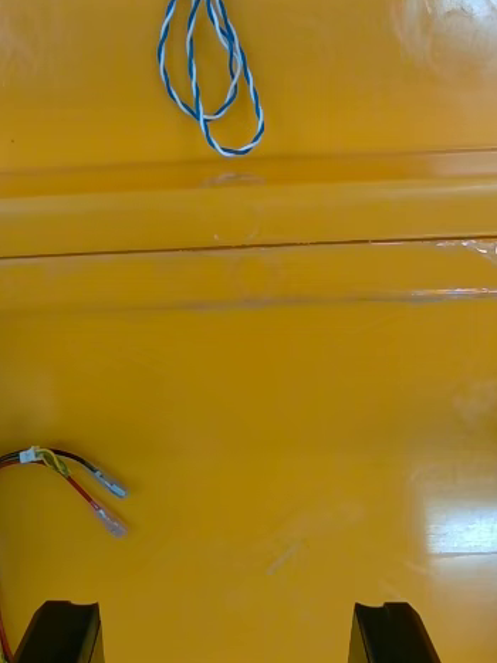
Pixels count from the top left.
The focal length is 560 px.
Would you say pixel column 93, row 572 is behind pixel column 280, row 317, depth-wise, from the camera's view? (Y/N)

Y

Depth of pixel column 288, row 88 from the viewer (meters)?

0.195m

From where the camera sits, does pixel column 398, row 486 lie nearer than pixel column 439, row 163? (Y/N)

N

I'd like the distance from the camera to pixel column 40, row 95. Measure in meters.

0.193m

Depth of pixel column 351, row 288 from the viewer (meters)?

0.152m

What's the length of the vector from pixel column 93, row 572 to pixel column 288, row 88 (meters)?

0.224m

